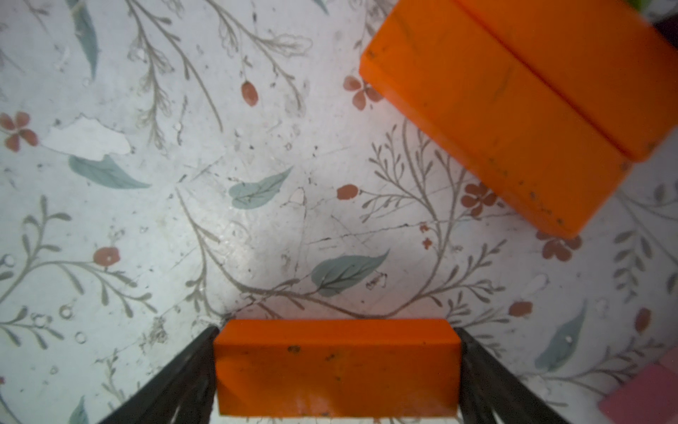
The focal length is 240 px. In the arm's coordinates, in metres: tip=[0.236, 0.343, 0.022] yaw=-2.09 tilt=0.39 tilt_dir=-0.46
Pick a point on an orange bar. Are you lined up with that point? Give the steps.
Orange bar: at (337, 366)
Spot straight below the gripper: (337, 343)
Offset right in the image ≈ 0.000 m
Offset up in the image ≈ -0.001 m
Image right, in the arm's axes = (cos(yaw), sin(yaw)) = (cos(-2.09), sin(-2.09)) = (-0.496, -0.868)
Image up, in the arm's axes = (-sin(yaw), cos(yaw)) = (0.868, -0.496)
Move = offset right × image right + offset up × image up = 0.000 × (-0.496, -0.868) + (-0.001) × (0.868, -0.496) = (-0.001, 0.000) m
Target = tip + move = (0.236, 0.343) + (-0.001, 0.000) = (0.235, 0.343) m
Length of the move = √((-0.001)² + 0.000²) = 0.001 m
Lined up (within 0.02 m)? 0.001 < 0.02, so yes
